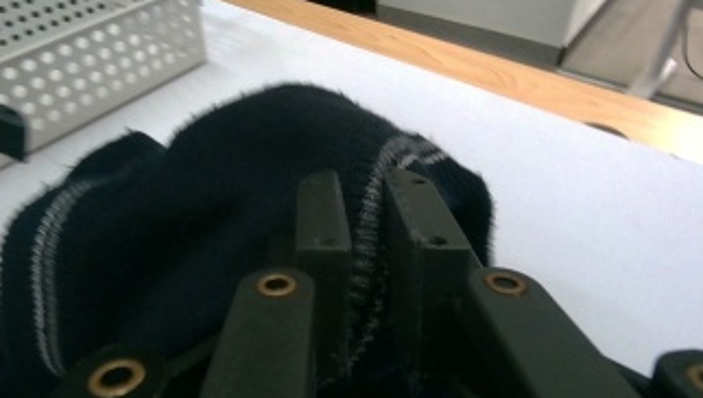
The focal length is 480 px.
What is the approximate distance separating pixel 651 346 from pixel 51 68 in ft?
1.45

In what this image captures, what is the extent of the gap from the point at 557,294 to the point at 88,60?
391 mm

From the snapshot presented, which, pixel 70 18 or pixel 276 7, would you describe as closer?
pixel 70 18

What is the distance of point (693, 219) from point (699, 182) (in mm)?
40

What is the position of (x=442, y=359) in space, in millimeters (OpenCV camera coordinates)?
(15, 26, 80)

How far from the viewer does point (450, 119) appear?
40.0 cm

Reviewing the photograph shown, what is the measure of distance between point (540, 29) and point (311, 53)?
4.612ft

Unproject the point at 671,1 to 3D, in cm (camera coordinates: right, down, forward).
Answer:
(132.2, -82.2, 202.2)

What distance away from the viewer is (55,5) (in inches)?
20.02

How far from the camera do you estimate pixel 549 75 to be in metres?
0.48

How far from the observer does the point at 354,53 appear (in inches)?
19.22

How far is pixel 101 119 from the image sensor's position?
0.41 metres

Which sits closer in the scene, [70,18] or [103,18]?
[103,18]

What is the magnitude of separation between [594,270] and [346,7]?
1333 millimetres

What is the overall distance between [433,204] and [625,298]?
0.775ft

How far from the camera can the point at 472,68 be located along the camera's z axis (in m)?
0.50

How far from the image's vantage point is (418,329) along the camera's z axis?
0.08m

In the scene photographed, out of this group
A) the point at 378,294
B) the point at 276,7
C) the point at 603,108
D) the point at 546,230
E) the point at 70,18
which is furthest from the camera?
the point at 276,7

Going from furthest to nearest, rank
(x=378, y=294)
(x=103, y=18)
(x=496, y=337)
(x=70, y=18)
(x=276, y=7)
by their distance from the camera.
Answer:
(x=276, y=7)
(x=70, y=18)
(x=103, y=18)
(x=378, y=294)
(x=496, y=337)

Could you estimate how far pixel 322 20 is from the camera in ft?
1.95

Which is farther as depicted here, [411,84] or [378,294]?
[411,84]

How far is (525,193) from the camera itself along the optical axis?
1.104 ft

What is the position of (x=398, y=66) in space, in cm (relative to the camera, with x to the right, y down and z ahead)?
(4.6, -13.0, 46.6)
